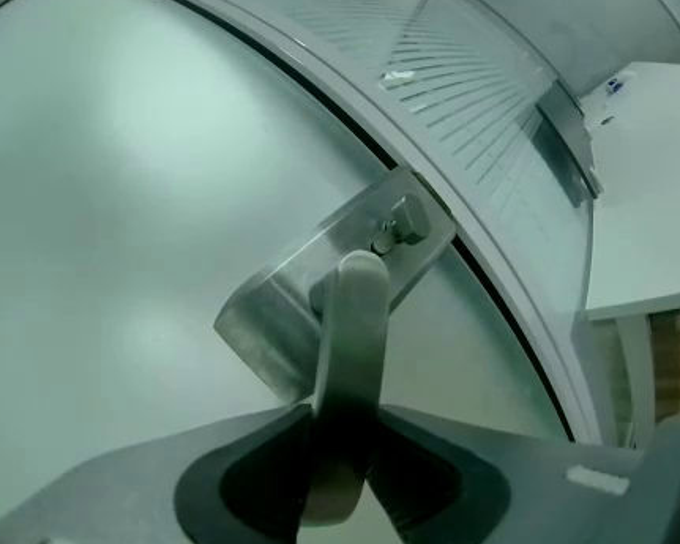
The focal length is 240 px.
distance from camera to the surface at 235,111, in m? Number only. 0.166
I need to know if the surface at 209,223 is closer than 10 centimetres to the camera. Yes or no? No
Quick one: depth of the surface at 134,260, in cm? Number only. 11.6
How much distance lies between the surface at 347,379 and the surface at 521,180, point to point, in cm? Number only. 38.9
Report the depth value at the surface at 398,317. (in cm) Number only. 18.0
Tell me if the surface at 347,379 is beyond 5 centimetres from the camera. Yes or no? Yes
